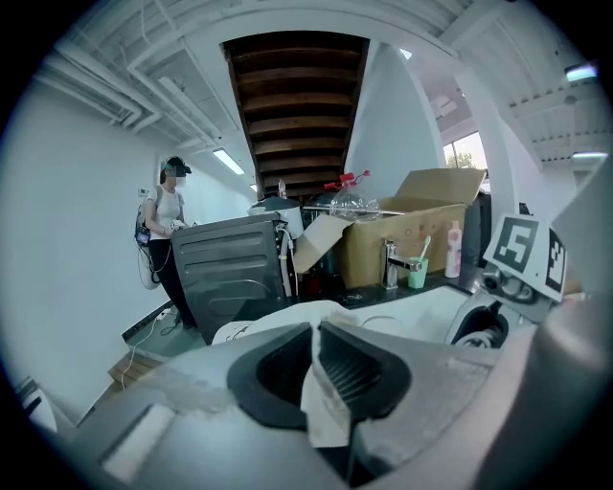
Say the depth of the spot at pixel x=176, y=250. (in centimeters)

About 52.3 cm

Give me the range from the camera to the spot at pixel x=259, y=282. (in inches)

About 22.6 in

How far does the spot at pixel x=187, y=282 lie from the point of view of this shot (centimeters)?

About 54.6 cm

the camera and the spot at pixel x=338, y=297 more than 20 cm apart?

Yes

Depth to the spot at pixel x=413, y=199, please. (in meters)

About 0.752 m

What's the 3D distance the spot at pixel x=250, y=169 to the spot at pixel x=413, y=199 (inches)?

About 149.6 in

